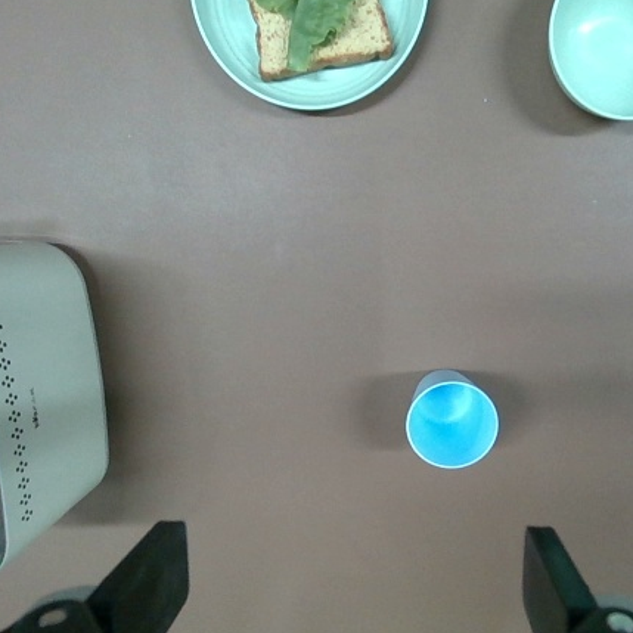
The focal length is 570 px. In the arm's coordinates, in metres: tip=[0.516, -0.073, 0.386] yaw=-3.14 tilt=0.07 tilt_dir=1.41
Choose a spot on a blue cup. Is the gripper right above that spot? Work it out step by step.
Blue cup: pixel (452, 415)
Spot straight below the gripper: (386, 342)
Gap right in the picture ≈ 0.063 m
Gap up in the picture ≈ -0.076 m
Picture right, in the arm's axes = (cos(yaw), sin(yaw)) = (cos(-3.14), sin(-3.14)) = (-1.000, -0.002)
Picture up, in the arm's axes = (-sin(yaw), cos(yaw)) = (0.002, -1.000)
Move = gap right * picture right + gap up * picture up = 0.063 * (-1.000, -0.002) + (-0.076) * (0.002, -1.000) = (-0.063, 0.076) m
Goal = tip + move = (0.516, -0.073) + (-0.063, 0.076) = (0.453, 0.003) m
Distance to move = sqrt((-0.063)^2 + 0.076^2) = 0.099 m
Lined up (within 0.02 m)? 0.099 >= 0.02, so no
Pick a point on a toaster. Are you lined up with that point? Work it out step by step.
Toaster: pixel (12, 449)
Spot straight below the gripper: (386, 342)
Gap right in the picture ≈ -0.272 m
Gap up in the picture ≈ -0.052 m
Picture right, in the arm's axes = (cos(yaw), sin(yaw)) = (cos(-3.14), sin(-3.14)) = (-1.000, -0.002)
Picture up, in the arm's axes = (-sin(yaw), cos(yaw)) = (0.002, -1.000)
Move = gap right * picture right + gap up * picture up = -0.272 * (-1.000, -0.002) + (-0.052) * (0.002, -1.000) = (0.272, 0.053) m
Goal = tip + move = (0.516, -0.073) + (0.272, 0.053) = (0.788, -0.020) m
Distance to move = sqrt(0.272^2 + 0.053^2) = 0.277 m
Lined up (within 0.02 m)? 0.277 >= 0.02, so no
